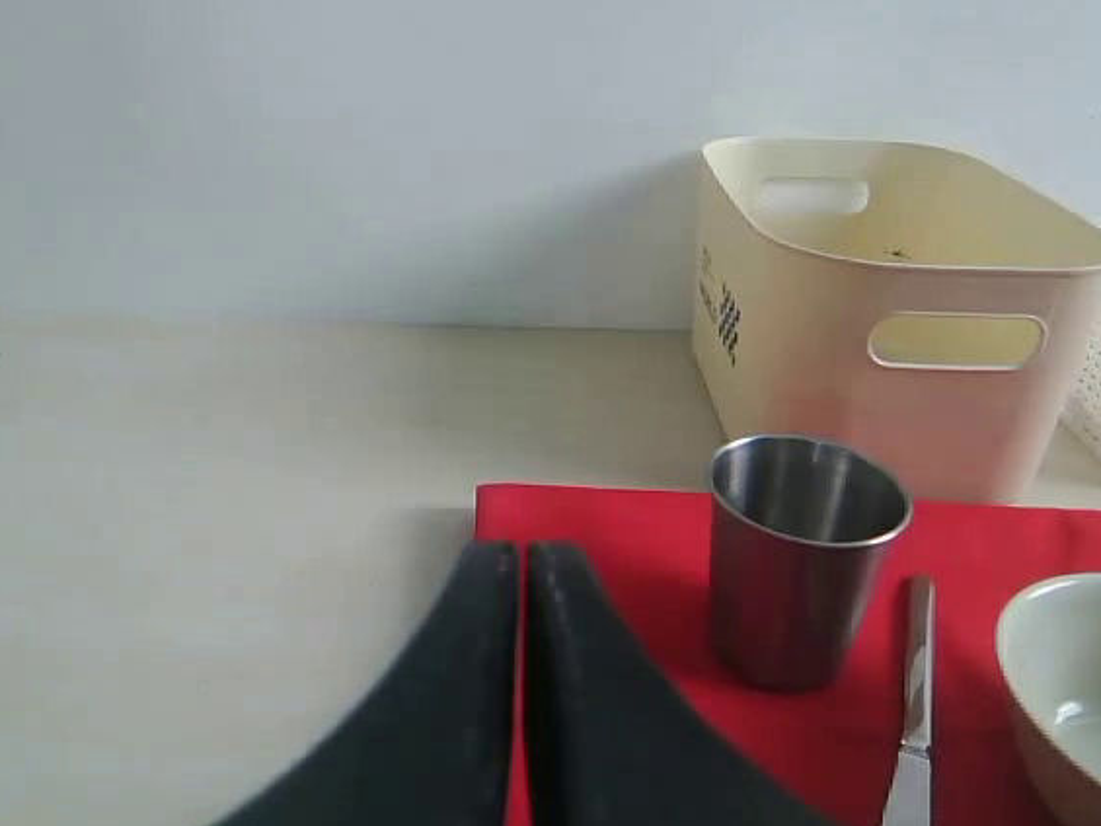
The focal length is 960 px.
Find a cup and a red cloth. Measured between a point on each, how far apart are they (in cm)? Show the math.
Cup: at (807, 521), depth ≈ 42.3 cm
Red cloth: at (825, 741), depth ≈ 36.2 cm
Difference in the image plane ≈ 7.3 cm
Depth difference = 42.3 - 36.2 = 6.1 cm
Distance = sqrt(difference in the image plane^2 + depth difference^2) = sqrt(7.3^2 + 6.1^2) = 9.5 cm
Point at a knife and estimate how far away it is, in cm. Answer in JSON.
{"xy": [907, 813], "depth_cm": 32.9}
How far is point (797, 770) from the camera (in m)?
0.349
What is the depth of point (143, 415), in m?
0.579
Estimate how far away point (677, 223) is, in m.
0.679
